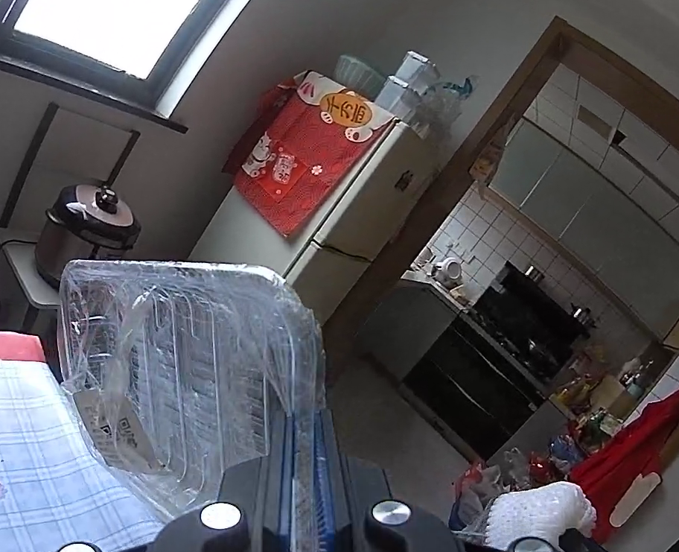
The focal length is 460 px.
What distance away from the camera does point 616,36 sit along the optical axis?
1.614 m

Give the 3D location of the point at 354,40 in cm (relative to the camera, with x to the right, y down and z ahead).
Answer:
(8.3, -106.2, 188.0)

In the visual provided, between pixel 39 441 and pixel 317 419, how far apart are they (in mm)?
463

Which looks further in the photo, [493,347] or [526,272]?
[526,272]

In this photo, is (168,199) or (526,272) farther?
(526,272)

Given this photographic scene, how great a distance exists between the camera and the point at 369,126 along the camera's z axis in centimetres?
149.7

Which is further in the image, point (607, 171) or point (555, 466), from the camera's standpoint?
point (607, 171)

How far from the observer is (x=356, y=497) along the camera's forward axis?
8.5 centimetres

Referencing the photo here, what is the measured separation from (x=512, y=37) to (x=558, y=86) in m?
0.815

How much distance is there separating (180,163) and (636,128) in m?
2.322

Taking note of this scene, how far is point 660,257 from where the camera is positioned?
2896 millimetres

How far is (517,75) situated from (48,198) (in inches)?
75.24

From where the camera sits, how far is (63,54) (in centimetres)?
110.5

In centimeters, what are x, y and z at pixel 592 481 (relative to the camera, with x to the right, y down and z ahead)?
(109.0, 82.9, 158.1)

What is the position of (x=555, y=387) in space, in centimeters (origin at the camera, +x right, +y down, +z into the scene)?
(165.9, 80.8, 314.0)

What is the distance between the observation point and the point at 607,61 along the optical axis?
5.418ft

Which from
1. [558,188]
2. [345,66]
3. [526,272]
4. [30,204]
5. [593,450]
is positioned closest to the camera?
[30,204]

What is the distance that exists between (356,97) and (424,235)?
2.637 ft

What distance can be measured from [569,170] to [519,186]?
43.9cm

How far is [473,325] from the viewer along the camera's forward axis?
3.229m

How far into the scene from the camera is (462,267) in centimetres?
379.8

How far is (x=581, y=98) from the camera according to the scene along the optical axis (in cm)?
232.0

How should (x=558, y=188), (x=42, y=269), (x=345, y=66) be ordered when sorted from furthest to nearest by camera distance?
(x=558, y=188) → (x=345, y=66) → (x=42, y=269)
